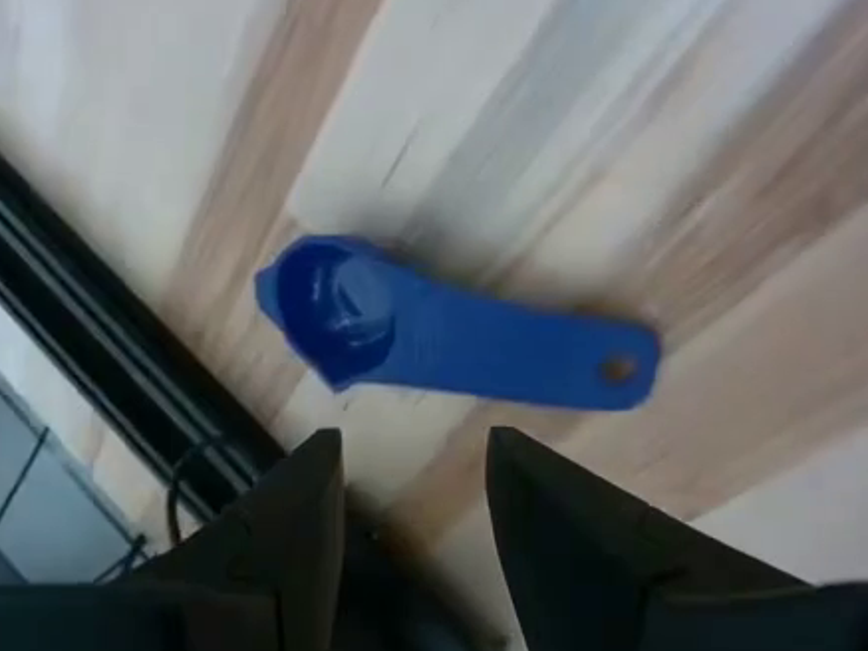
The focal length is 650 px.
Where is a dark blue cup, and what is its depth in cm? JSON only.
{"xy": [348, 320], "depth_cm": 23.9}
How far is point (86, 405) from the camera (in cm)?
39.7
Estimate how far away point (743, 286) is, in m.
0.165
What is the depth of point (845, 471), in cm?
16.9
